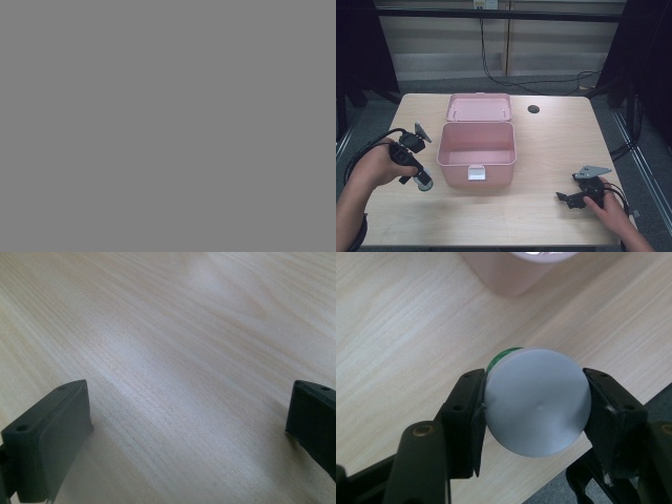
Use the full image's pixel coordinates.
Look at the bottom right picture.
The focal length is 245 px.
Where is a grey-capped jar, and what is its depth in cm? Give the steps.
Position in the image: (535, 400)
Endpoints: (534, 457), (539, 349)
Apparent size = sqrt((539 - 534)^2 + (457 - 349)^2) = 108 px
Physical size: about 4.1 cm
Distance = focal length * physical size / apparent size = 245 * 4.1 / 108 = 9.3 cm
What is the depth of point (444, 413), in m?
0.072
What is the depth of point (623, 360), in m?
0.247
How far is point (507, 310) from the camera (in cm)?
22.2
